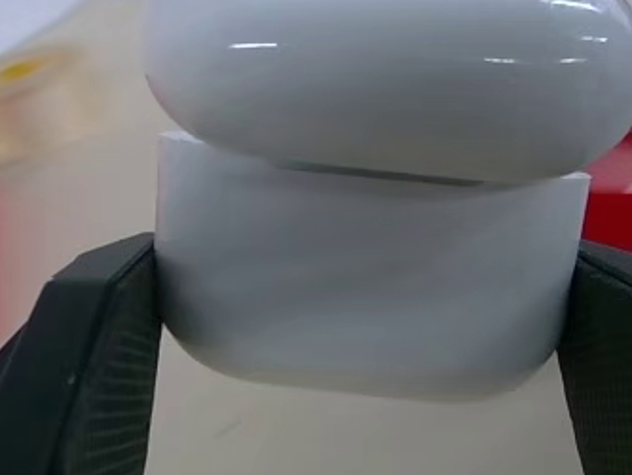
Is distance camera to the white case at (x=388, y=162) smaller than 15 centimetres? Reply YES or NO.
YES
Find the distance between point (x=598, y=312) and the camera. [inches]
3.4 inches
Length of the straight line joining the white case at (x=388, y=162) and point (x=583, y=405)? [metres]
0.038 metres
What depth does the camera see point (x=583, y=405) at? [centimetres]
9.1 centimetres
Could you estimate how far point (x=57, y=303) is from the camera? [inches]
3.0 inches
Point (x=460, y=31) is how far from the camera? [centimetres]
7.4 centimetres
